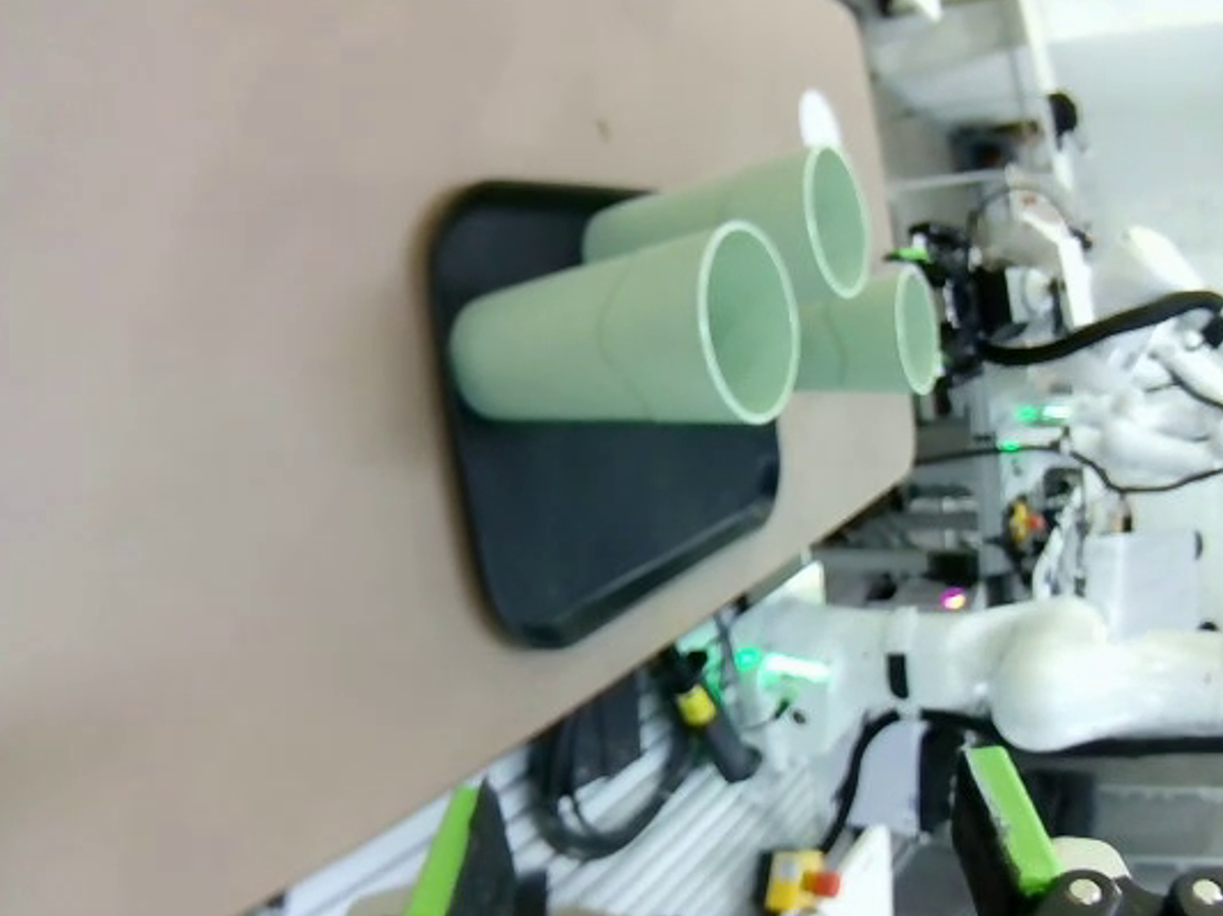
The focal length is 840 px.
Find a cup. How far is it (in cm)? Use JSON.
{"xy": [673, 331], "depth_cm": 32.6}
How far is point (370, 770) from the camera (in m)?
0.367
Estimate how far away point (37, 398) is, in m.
0.243
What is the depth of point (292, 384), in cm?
33.9
